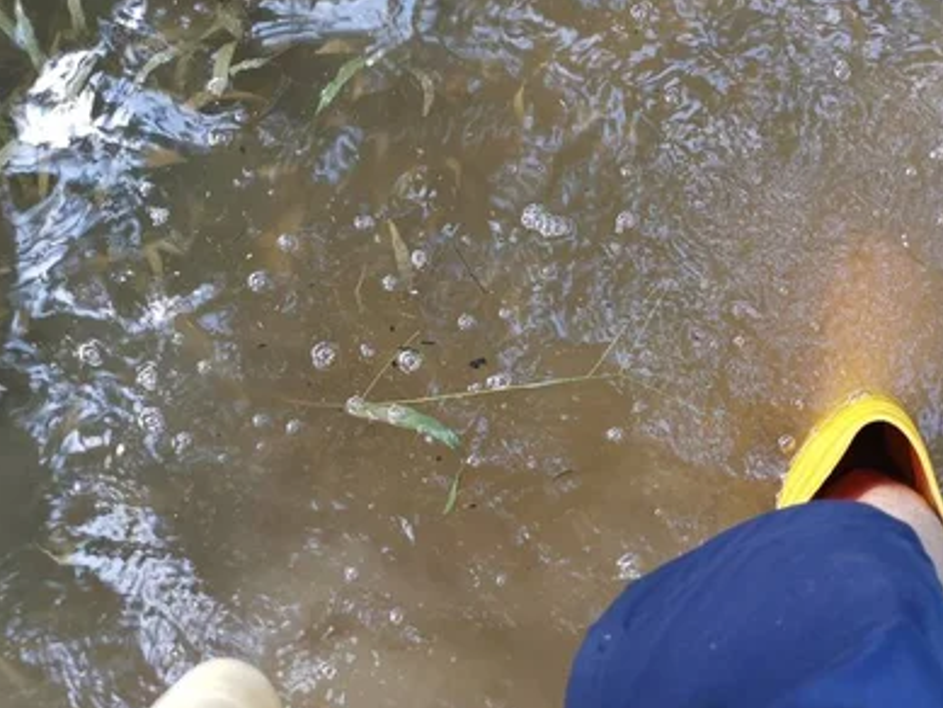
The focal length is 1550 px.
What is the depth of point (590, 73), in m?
1.045
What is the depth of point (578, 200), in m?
1.040
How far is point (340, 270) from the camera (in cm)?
105.0
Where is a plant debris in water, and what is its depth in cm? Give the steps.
Position in the image: (403, 420)
Edge pixels: (347, 401), (461, 440)
Span in the image = sqrt((461 - 347)^2 + (440 - 401)^2) = 120 px
Actual span ≈ 8.0 cm
Depth = focal length * actual span / span in the image = 1550 * 8.0 / 120 = 103.3 cm
